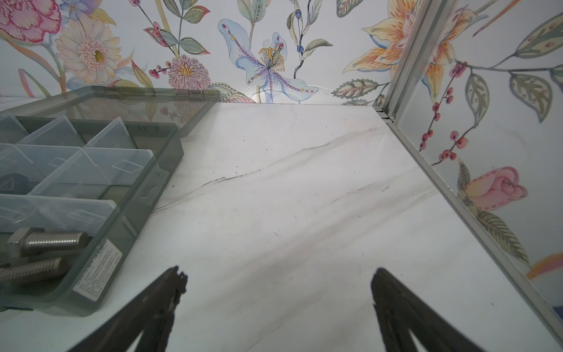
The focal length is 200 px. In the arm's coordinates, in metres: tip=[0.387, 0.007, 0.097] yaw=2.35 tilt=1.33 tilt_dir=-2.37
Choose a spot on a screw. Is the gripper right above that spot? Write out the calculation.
Screw: at (40, 270)
Spot straight below the gripper: (268, 329)
Offset right in the picture ≈ -0.188 m
Offset up in the picture ≈ 0.034 m
Picture right, in the arm's axes = (cos(yaw), sin(yaw)) = (cos(2.35), sin(2.35)) = (-0.703, 0.711)
Picture up, in the arm's axes = (-sin(yaw), cos(yaw)) = (-0.711, -0.703)
Move = offset right × picture right + offset up × picture up = -0.188 × (-0.703, 0.711) + 0.034 × (-0.711, -0.703) = (0.108, -0.158) m
Target = tip + move = (0.387, 0.007) + (0.108, -0.158) = (0.495, -0.151) m
Distance to move = √(0.108² + (-0.158)²) = 0.191 m
Lined up (within 0.02 m)? 0.191 ≥ 0.02, so no
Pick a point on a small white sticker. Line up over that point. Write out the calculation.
Small white sticker: at (91, 285)
Spot straight below the gripper: (268, 329)
Offset right in the picture ≈ -0.131 m
Offset up in the picture ≈ 0.020 m
Picture right, in the arm's axes = (cos(yaw), sin(yaw)) = (cos(2.35), sin(2.35)) = (-0.703, 0.711)
Picture up, in the arm's axes = (-sin(yaw), cos(yaw)) = (-0.711, -0.703)
Move = offset right × picture right + offset up × picture up = -0.131 × (-0.703, 0.711) + 0.020 × (-0.711, -0.703) = (0.078, -0.107) m
Target = tip + move = (0.387, 0.007) + (0.078, -0.107) = (0.465, -0.100) m
Distance to move = √(0.078² + (-0.107)²) = 0.132 m
Already lined up (within 0.02 m)? 0.132 ≥ 0.02, so no
